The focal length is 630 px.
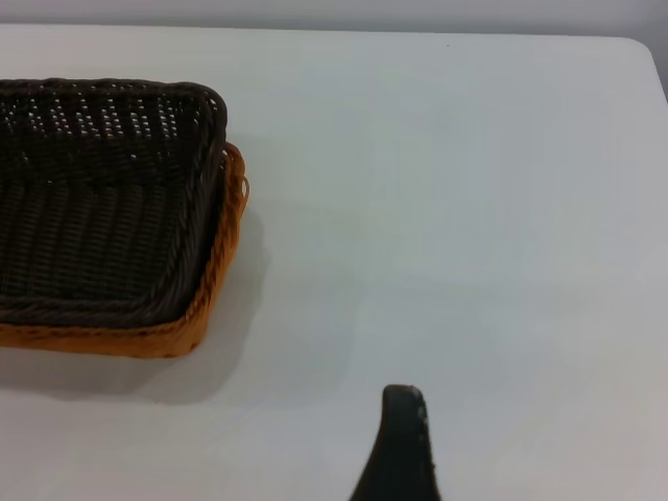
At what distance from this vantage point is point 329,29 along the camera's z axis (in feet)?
2.45

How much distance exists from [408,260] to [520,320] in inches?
4.11

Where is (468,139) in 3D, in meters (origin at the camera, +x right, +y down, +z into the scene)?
(0.137, -0.115, 0.626)

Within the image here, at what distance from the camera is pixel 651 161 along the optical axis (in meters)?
0.61

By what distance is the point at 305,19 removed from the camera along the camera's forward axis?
73.6cm

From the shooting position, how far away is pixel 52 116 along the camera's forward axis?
53.1 centimetres

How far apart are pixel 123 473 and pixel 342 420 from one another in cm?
16.1

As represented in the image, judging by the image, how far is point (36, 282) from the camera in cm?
52.8

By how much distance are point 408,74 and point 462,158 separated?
0.411 feet

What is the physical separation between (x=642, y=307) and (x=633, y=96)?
24.9 cm

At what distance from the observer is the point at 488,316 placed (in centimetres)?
52.0

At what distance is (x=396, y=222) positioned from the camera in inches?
22.53

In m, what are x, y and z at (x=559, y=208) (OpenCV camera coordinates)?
(0.210, -0.043, 0.579)

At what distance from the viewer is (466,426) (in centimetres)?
47.1

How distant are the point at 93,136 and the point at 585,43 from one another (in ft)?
1.71

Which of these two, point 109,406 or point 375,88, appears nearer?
point 109,406

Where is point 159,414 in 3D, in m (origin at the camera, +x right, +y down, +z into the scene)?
(-0.127, 0.120, 0.480)

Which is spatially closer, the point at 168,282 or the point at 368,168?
the point at 168,282

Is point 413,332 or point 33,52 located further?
point 33,52

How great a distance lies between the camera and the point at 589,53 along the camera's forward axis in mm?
691

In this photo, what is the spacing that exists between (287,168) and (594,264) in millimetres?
288
